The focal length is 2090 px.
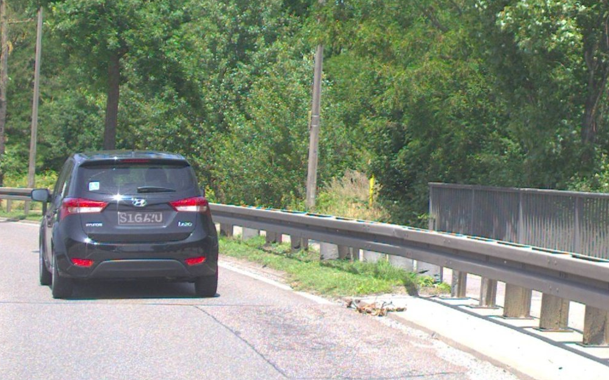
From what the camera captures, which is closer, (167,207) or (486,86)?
(167,207)

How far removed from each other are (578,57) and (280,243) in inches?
227

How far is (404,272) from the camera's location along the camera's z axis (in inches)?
899

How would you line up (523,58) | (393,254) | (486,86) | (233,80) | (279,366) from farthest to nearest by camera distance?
(233,80), (486,86), (523,58), (393,254), (279,366)

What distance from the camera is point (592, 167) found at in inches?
1120

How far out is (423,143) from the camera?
39.1m

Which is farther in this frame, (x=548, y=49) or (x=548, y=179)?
(x=548, y=179)

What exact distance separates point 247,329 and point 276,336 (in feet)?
2.05

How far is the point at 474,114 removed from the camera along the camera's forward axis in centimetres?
3452

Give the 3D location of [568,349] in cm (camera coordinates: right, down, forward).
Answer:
(192, 115, 1518)

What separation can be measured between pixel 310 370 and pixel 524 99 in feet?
50.4

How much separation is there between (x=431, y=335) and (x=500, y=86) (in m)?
17.3

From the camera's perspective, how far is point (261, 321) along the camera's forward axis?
1880cm

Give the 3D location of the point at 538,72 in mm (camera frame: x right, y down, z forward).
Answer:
(3226, -1616, 28804)

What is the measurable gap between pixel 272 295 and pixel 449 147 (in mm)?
14964

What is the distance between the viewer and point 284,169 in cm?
5498

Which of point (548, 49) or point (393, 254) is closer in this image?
point (393, 254)

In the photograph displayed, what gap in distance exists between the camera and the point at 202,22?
50.7 meters

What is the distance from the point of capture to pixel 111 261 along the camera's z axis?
21.4 metres

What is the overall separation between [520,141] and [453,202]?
1638 mm

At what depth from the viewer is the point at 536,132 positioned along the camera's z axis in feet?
92.7

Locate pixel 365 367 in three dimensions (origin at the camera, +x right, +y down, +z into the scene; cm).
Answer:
(43, 125, 1480)

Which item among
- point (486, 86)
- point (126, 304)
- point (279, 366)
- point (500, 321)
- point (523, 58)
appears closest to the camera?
point (279, 366)
